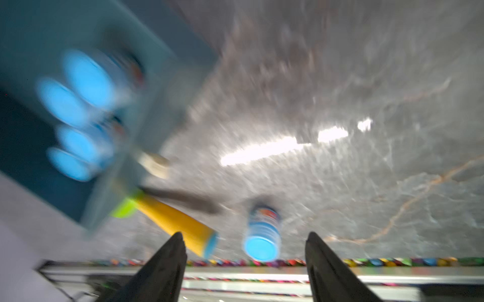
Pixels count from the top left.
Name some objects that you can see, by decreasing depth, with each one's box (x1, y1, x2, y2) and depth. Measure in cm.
1. yellow bottle: [112, 192, 218, 259]; 16.0 cm
2. blue-capped bottle: [243, 205, 281, 262]; 15.1 cm

